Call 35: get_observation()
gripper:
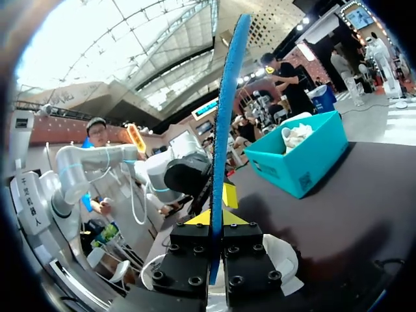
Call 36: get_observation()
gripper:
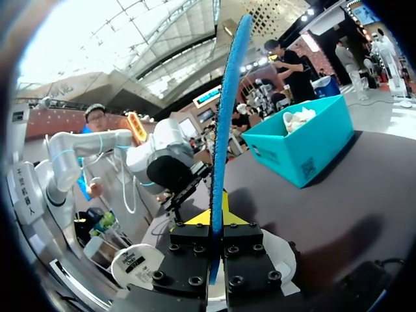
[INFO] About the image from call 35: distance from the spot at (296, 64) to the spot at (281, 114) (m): 4.3
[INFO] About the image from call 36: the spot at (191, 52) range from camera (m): 4.8
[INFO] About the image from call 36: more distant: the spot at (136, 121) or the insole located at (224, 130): spot at (136, 121)
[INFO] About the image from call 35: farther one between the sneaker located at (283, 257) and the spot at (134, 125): spot at (134, 125)
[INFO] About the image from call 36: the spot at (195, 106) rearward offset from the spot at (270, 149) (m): 6.6
